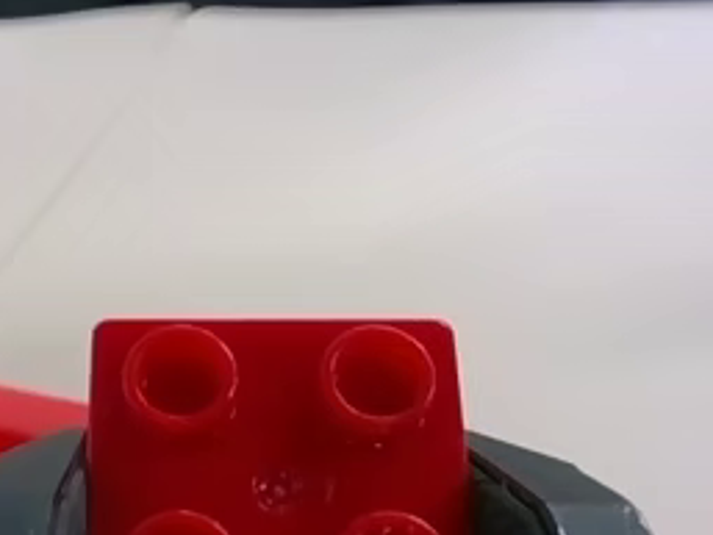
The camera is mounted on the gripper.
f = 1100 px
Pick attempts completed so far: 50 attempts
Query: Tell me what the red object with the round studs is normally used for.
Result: Building things in play
Query: Distance from the red block located at column 278, row 508 to point column 156, row 115? A rough figure will do. Tell me briefly.
Result: Just about 437 millimetres.
Query: Could you estimate how far point column 192, row 372 is from the camera? A rough figure will do. Tell me briefly.
Result: Depth: 91 millimetres.
Query: What's the distance from my viewpoint to the red block located at column 278, row 508? A rough figure will do. Answer in a sentence.
Result: Its depth is about 87 millimetres.
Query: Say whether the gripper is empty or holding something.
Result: The gripper is holding something.
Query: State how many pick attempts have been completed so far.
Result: 50 attempts
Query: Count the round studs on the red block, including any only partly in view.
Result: There are four round studs in view.
